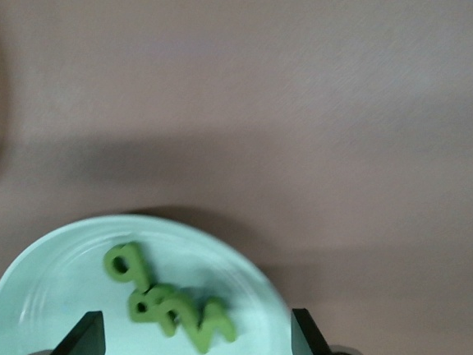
What forward distance along the gripper's pointing direction separates the fingertips from the green letters at pixel (169, 306) (centimetres)? No need to be exact. Answer in a sentence. The axial distance from the jaws to the green letters at pixel (169, 306) is 3cm.
Sideways, where's the green letters at pixel (169, 306) compared to the fingertips (centimetres)? No need to be exact. Answer in a sentence. In the left-right direction, the green letters at pixel (169, 306) are displaced from the claw by 2cm left.
